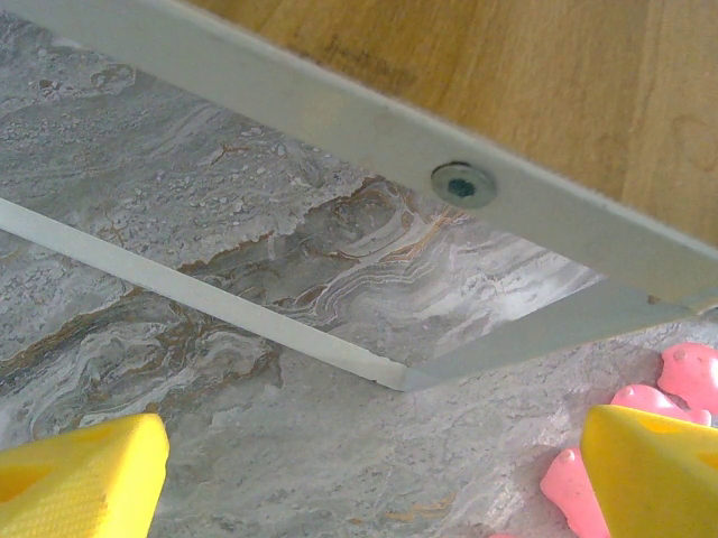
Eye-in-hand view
[request] The spot at pixel (231,286) nearer to the lens than the spot at pixel (102,458)? Write 1 for yes and 0 for no.
[reply] 0
[request] distance the spot at pixel (246,361) and the spot at pixel (37,333)
[reply] 8.3 cm
[request] Would you say the spot at pixel (311,294) lies more than 10 cm from where the camera is? Write 1 for yes and 0 for no.
[reply] 1
[request] Estimate the distance that separates the spot at pixel (231,286) and the spot at pixel (102,458).
[reply] 12.8 cm
